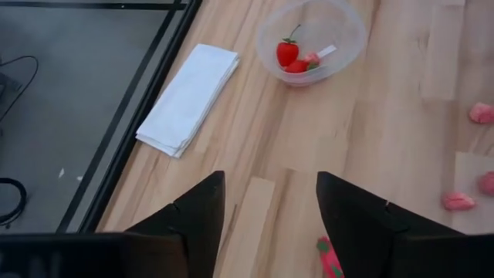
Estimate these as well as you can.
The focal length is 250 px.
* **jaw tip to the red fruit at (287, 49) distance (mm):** 375
